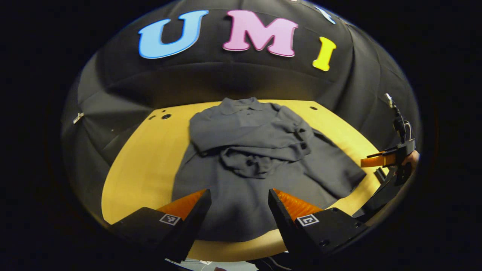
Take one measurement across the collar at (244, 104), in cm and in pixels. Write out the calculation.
Physical size ≈ 20.0 cm
Endpoints: (219, 106), (261, 104)
Apparent size = √((261 − 219)² + (106 − 104)²) = 42 px
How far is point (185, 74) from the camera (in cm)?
44.0
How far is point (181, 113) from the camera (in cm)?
52.5
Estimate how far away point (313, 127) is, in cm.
44.3
